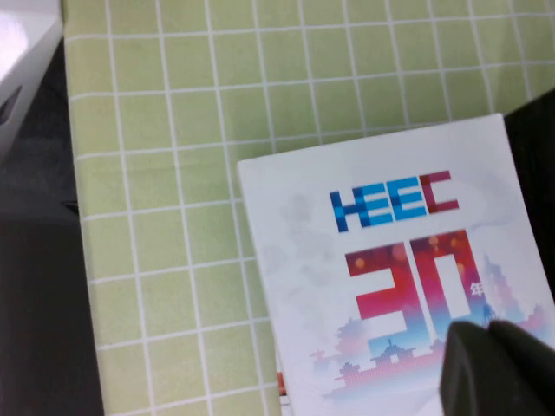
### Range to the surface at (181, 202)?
about 0.424 m

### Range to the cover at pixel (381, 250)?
about 0.399 m

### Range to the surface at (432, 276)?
about 0.401 m

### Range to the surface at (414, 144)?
about 0.423 m

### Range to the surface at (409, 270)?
about 0.399 m

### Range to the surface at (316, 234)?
about 0.395 m

